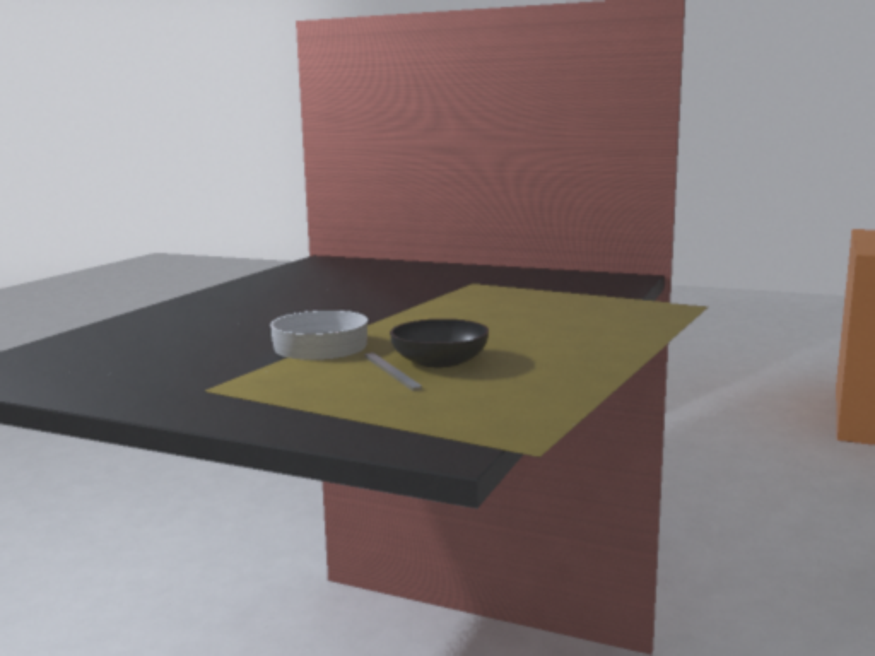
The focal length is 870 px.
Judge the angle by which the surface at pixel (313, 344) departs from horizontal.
87°
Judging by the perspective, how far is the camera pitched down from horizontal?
15°
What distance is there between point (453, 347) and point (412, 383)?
7 centimeters
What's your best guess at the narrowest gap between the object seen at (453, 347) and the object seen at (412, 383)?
2 centimeters
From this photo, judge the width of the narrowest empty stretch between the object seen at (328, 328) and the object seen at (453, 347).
5 centimeters
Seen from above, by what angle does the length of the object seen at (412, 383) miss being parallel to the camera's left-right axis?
65°
